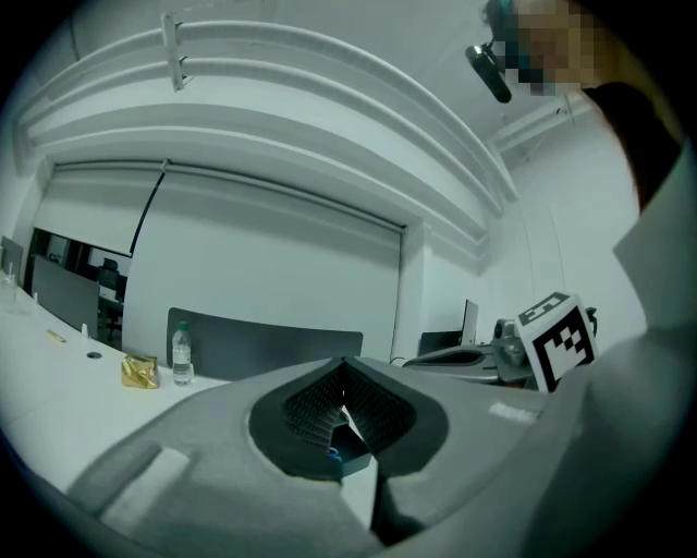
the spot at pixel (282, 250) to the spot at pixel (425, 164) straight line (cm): 129.9
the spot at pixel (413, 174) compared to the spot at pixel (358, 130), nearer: spot at pixel (358, 130)
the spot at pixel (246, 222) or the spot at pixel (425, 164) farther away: spot at pixel (425, 164)
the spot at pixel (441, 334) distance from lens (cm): 99.9
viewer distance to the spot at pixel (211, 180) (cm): 76.0
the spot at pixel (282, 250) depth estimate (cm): 91.0
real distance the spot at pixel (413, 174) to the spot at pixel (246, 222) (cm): 114.5
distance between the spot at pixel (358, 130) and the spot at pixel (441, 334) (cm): 147.6
